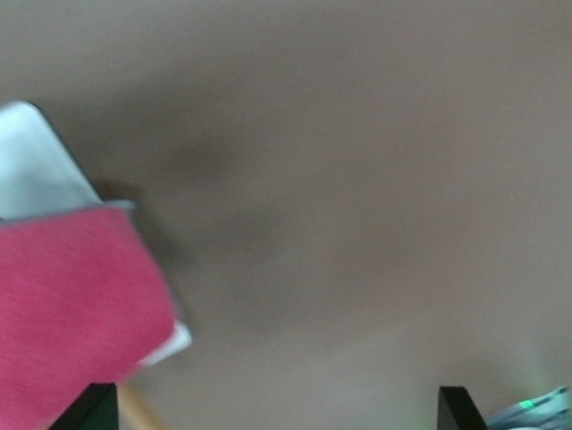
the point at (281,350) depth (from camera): 0.524 m.
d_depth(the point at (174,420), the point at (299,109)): 0.111 m.
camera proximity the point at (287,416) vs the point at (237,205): The point at (237,205).
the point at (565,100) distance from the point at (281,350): 0.349 m.
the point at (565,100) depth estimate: 0.468 m.
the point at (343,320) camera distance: 0.523 m.
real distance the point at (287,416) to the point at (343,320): 0.124 m.
